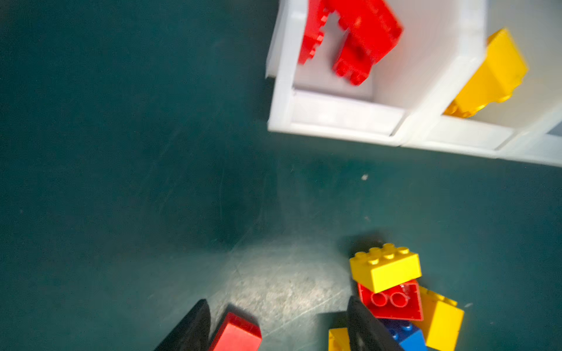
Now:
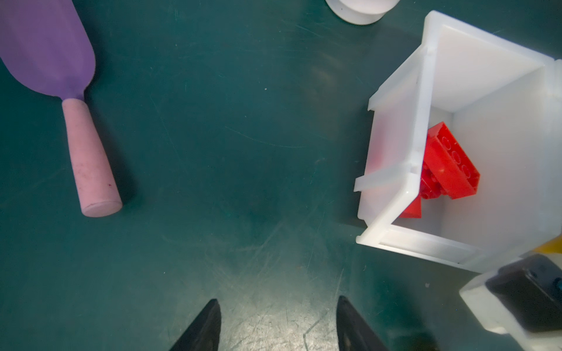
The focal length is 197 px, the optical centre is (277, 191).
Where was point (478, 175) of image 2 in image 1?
[401, 28]
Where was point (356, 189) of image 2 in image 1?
[267, 73]
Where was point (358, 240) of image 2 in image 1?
[268, 126]
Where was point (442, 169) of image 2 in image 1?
[357, 22]
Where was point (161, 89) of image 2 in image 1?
out of view
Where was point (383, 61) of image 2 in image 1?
out of view
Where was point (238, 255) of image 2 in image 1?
[125, 175]
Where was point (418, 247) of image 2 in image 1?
[339, 122]
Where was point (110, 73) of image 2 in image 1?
out of view
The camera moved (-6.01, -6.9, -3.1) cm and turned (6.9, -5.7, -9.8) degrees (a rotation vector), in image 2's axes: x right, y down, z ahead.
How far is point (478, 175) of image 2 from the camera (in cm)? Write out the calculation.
Match in image 1: (401, 28)
Lens distortion: small, but non-square pixels can throw off triangulation
Depth by eye ~ 19.0 cm
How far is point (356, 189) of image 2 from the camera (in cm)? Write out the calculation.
Match in image 1: (267, 73)
Lens distortion: small, but non-square pixels can throw off triangulation
Depth by eye ~ 20.7 cm
